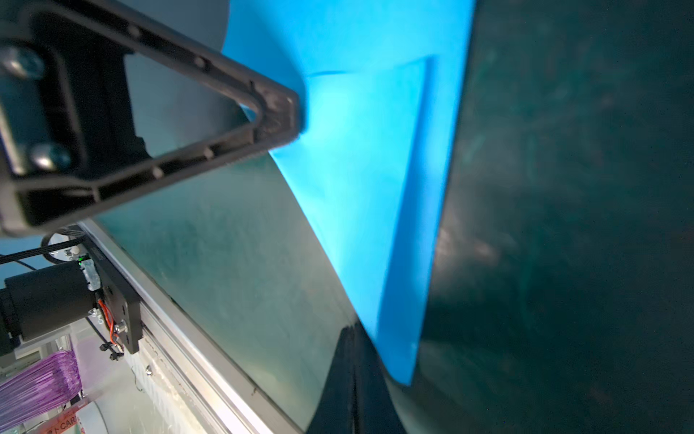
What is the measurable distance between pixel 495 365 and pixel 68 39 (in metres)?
0.15

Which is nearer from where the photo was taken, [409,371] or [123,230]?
[409,371]

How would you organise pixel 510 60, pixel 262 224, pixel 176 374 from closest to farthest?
1. pixel 510 60
2. pixel 262 224
3. pixel 176 374

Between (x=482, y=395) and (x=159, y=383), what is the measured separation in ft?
0.96

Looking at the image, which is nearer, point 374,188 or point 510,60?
point 510,60

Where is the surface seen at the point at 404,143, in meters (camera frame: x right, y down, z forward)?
(0.017, -0.017, 0.073)

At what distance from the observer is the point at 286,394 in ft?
0.43

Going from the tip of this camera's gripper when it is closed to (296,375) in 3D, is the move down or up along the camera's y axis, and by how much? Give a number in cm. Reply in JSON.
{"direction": "down", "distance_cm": 3.2}

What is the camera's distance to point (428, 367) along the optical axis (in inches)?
3.31

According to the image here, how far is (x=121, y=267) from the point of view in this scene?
241mm

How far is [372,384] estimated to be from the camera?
0.216ft

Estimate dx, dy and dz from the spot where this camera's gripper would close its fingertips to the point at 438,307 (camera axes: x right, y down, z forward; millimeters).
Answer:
(30, -19, -16)

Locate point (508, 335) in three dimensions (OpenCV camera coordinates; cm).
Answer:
(4.5, 3.5, 6.9)

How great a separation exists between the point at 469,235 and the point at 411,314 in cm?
3.3

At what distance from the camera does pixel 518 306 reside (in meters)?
0.07

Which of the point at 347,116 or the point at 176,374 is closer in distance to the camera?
the point at 347,116

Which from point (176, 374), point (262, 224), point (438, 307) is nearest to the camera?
point (438, 307)

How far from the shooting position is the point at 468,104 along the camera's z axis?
6.4 cm

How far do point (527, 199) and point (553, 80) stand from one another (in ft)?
0.09

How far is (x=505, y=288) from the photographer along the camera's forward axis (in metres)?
0.07

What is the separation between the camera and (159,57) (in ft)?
0.22

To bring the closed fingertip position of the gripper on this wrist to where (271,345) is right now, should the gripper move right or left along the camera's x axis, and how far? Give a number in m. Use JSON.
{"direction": "left", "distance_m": 0.040}

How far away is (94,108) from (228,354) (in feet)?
0.48

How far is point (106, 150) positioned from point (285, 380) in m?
0.12

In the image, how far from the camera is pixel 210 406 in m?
0.18

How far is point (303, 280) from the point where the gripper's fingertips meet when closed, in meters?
0.03

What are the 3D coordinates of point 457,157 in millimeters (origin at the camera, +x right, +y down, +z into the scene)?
(30, -12, 68)
